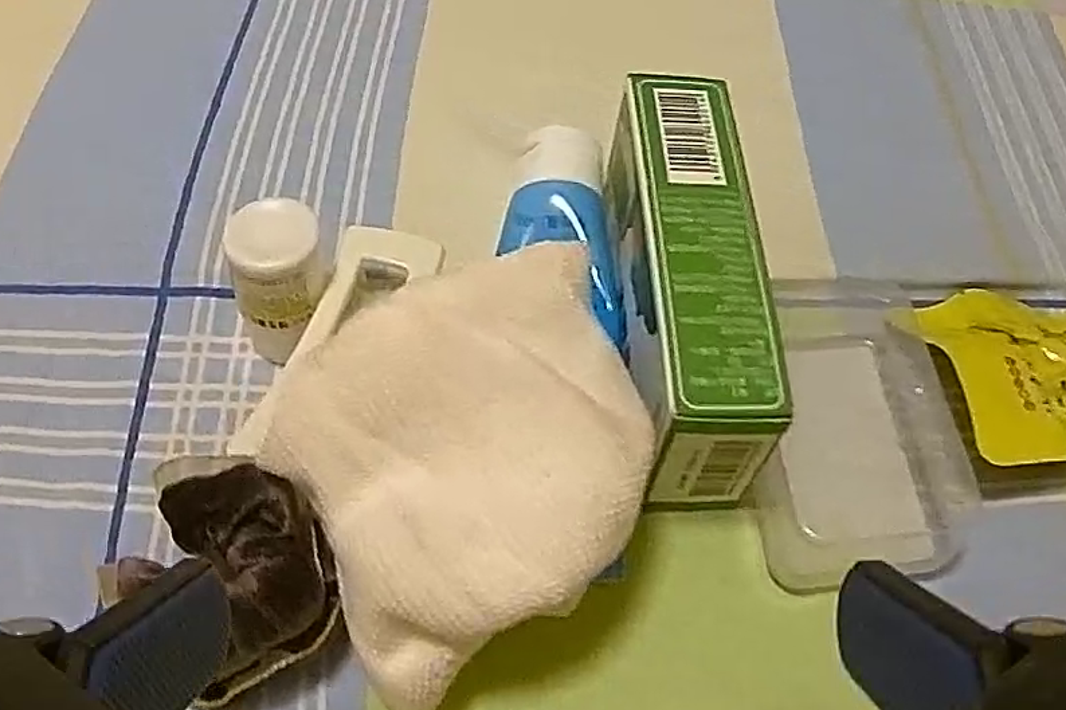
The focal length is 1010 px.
Looking at the gripper camera image, is the white cloth near <466, 436> narrower than 6 centimeters?
=> no
Taking the small white bottle as the reference point, is the white cloth near <466, 436> to the right or to the left in the picture?
=> right
Say whether the white cloth near <466, 436> appears up or down from the small white bottle in the image.
=> down
